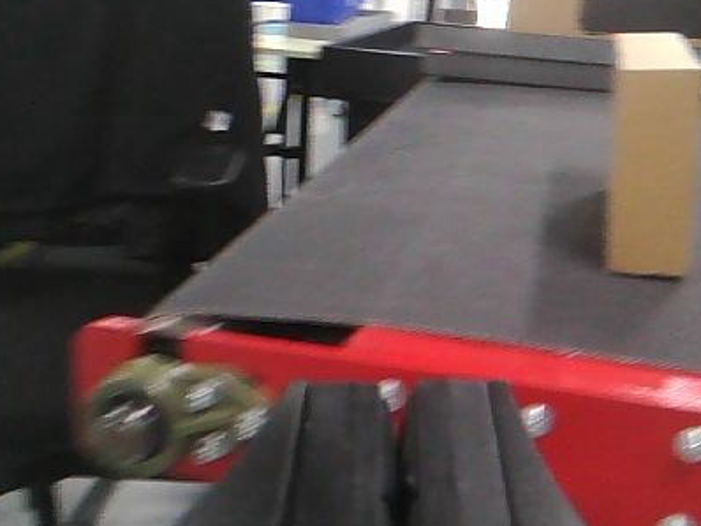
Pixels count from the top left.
Say whether point <69, 65> sits closer to the lens than point <560, 296> does. Write 1 for yes and 0 for no.
=> 0
Is point <564, 294> set back farther from the camera than point <145, 74>? Write 1 for yes and 0 for no.
=> 0
Verify: point <201, 299> has smaller depth from the camera than the chair at <51, 157>. Write 1 for yes and 0 for no.
=> 1
I need to know which of point <60, 80> and point <330, 477> is farther from the camera. Answer in a sentence.
=> Comparing point <330, 477> and point <60, 80>, the more distant object is point <60, 80>.
Say how far point <60, 80> is from the chair at <51, 157>. Answer in a sentence.
=> The 3D distance between point <60, 80> and the chair at <51, 157> comes to 12.6 centimetres.
